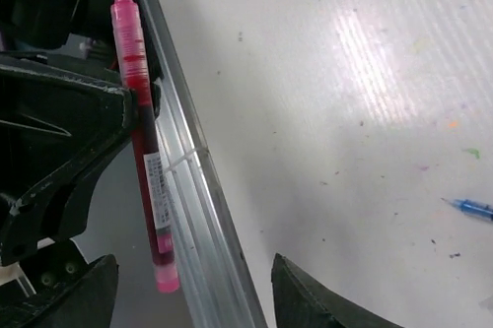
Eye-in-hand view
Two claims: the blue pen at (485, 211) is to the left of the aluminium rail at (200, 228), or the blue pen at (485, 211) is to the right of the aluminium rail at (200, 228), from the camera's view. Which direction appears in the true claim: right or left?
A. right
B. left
A
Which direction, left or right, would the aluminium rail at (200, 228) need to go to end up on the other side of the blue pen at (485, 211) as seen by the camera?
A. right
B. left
A
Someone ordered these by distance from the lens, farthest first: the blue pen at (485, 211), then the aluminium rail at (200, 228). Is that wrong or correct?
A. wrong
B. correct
A
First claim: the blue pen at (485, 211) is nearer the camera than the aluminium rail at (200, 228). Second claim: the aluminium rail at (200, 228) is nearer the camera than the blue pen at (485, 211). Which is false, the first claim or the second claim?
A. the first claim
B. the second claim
B
